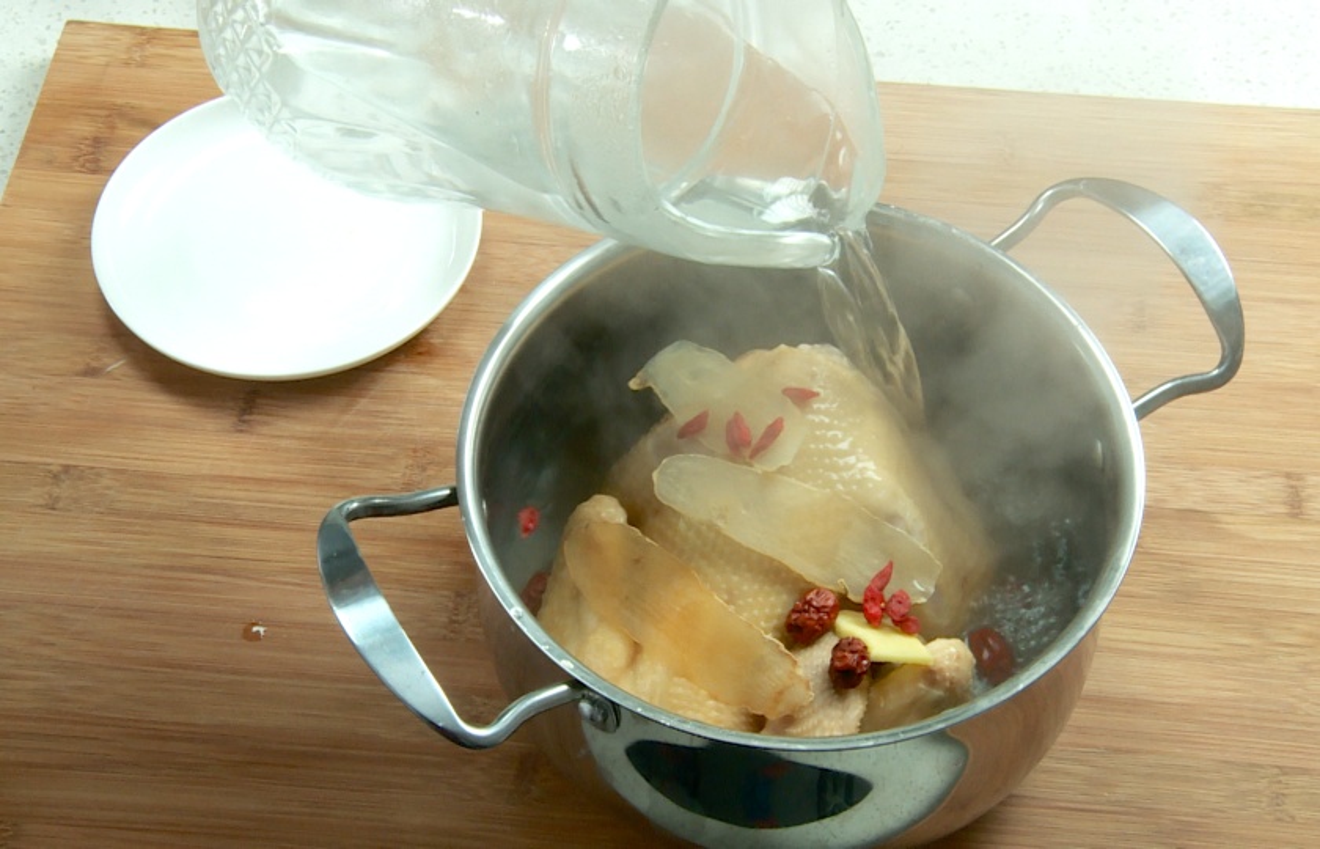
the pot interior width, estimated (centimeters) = 20.4
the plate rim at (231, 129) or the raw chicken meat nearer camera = raw chicken meat
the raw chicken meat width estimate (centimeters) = 12.9
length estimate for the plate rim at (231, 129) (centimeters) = 13.2
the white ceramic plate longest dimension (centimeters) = 13.2
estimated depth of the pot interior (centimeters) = 64.8
